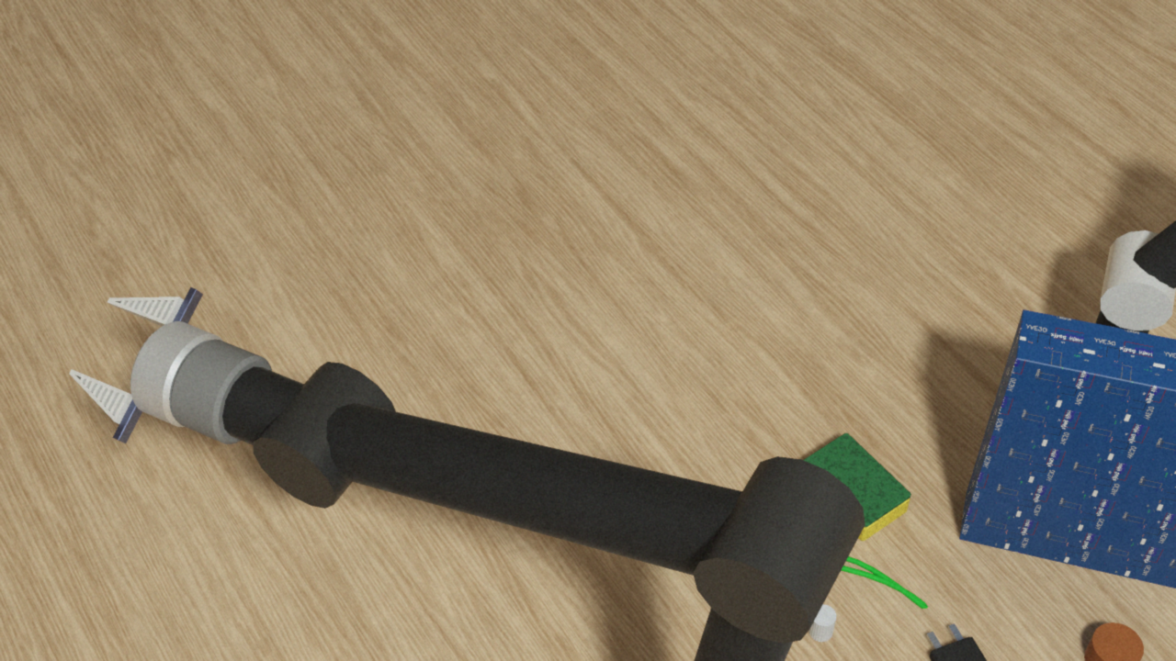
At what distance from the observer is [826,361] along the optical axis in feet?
5.10

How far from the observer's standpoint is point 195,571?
1.40 m

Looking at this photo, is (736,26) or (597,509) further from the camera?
(736,26)

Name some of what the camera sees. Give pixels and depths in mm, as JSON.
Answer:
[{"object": "sponge", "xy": [864, 482], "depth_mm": 1416}]

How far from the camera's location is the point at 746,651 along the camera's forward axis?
87.7 centimetres

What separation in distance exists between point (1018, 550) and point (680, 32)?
83.6cm

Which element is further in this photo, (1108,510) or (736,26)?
(736,26)

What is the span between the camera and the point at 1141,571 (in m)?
1.36

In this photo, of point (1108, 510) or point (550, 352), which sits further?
point (550, 352)

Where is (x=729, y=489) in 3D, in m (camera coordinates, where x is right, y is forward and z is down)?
(0.081, 0.847, 0.091)

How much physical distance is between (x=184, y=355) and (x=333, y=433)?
0.14 m

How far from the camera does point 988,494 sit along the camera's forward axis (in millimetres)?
1344

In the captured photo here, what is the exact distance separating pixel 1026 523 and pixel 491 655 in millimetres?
504

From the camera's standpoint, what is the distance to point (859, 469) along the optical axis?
4.678ft

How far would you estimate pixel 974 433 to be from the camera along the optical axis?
1489mm

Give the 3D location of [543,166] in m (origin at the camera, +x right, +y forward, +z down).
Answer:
(-0.053, 1.754, -0.194)

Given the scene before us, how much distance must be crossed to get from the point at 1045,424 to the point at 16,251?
3.718 ft

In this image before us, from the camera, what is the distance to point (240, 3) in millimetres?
1969
